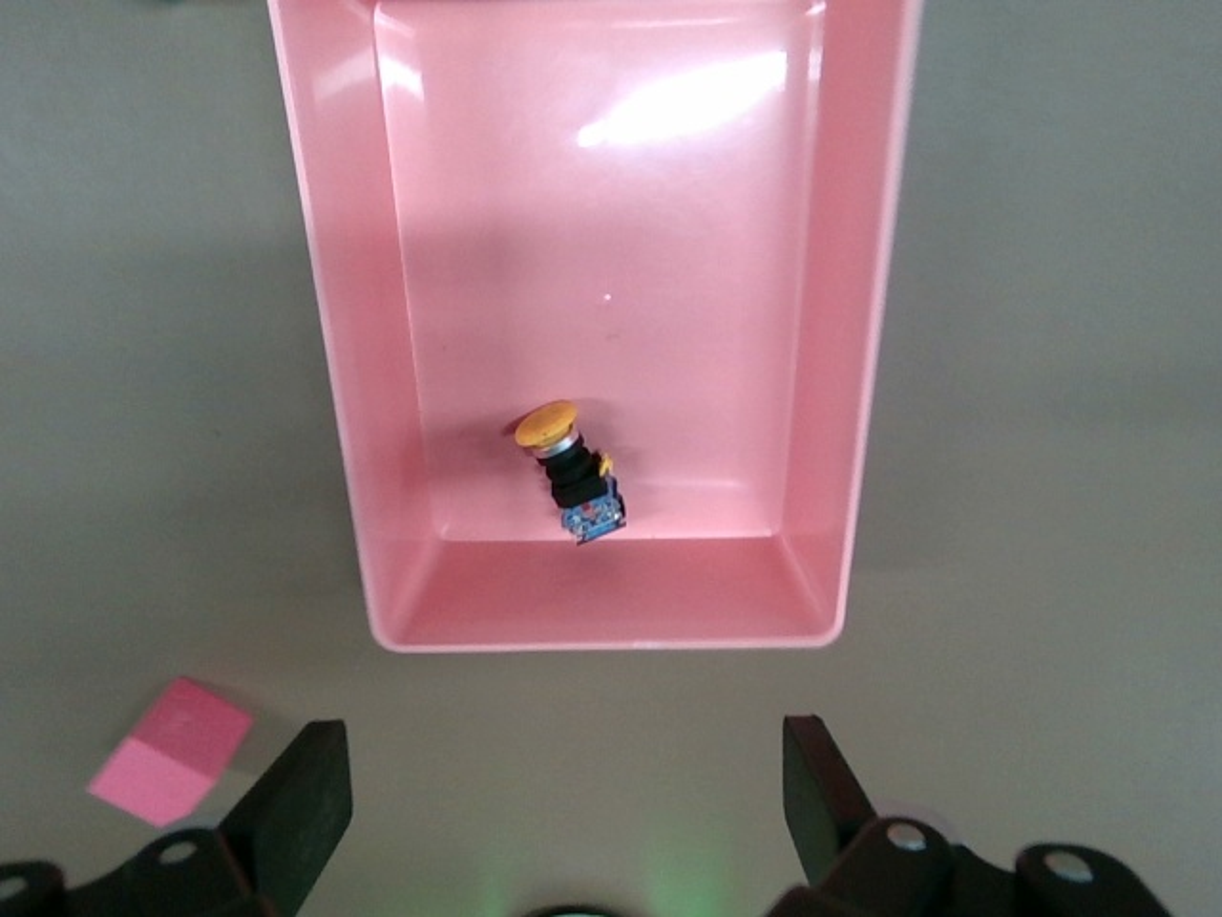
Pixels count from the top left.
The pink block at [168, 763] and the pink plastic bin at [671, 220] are 45.5 cm apart.
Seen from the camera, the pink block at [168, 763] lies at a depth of 46.6 cm.
